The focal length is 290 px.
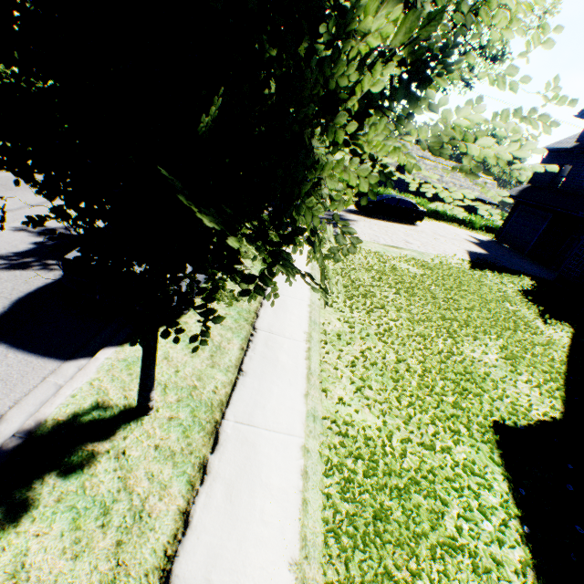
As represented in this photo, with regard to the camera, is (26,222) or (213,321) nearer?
(213,321)

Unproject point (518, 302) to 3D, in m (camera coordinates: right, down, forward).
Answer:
(8.41, 0.39, 10.84)

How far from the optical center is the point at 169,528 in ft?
9.39

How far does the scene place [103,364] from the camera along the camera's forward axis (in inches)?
169

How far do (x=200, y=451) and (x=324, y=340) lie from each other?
3.56 m

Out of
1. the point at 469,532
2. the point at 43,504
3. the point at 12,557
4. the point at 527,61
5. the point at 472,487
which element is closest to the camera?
the point at 527,61

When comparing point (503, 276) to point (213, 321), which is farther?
point (503, 276)

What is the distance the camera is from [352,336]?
7.04 meters

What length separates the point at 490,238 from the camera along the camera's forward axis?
2381 centimetres

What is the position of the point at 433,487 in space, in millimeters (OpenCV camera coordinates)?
(1968, 2715, 4051)

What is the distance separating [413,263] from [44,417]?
42.5 ft

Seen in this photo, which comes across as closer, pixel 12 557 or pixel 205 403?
pixel 12 557

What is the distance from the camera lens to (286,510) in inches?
129

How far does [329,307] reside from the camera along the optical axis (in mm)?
8016

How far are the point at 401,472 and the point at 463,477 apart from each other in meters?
1.00

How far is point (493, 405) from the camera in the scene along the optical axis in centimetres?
584

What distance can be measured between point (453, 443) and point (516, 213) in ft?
80.0

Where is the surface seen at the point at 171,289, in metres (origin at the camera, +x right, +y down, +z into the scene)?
(-0.94, -0.02, 2.27)

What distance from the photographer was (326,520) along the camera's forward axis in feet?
11.0

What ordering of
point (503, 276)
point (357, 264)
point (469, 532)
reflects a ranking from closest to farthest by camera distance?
point (469, 532), point (357, 264), point (503, 276)

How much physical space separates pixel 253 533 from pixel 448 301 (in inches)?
361

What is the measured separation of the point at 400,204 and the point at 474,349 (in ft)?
49.9

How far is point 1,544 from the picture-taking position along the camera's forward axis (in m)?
2.47
